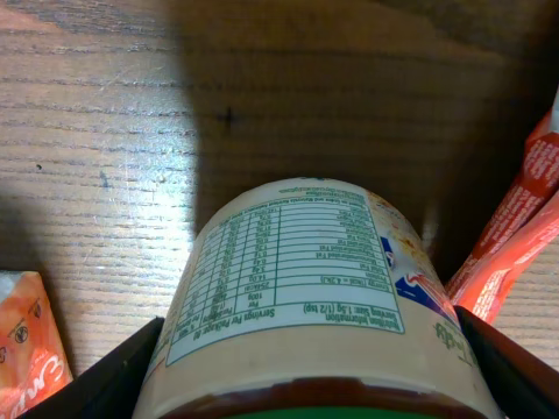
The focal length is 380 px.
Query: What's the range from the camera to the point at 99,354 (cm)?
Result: Around 14.2 centimeters.
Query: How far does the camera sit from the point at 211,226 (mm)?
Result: Around 100 millimeters.
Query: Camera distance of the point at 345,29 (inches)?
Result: Around 3.2 inches.
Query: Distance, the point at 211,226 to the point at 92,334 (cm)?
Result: Around 7.2 centimeters.
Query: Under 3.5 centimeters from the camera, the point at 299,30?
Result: No.
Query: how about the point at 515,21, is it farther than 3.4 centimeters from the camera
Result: Yes.
